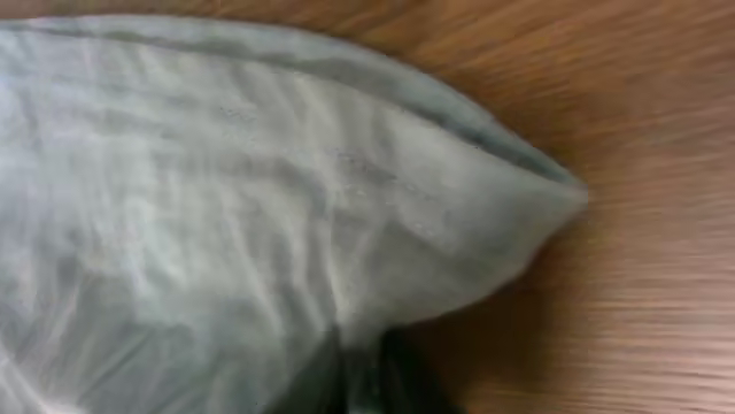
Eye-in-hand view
**Compute the norm of the vector from the fabric @ (264, 183) to the spot at (238, 305).
(A) 0.039 metres (B) 0.067 metres**
A

**Distance of the spot at (324, 163) relative to the spot at (565, 37)?
(A) 0.057 metres (B) 0.112 metres**
A

**What distance separates the spot at (123, 21) from the spot at (658, 345)?
(A) 0.171 metres (B) 0.240 metres (C) 0.336 metres**
A

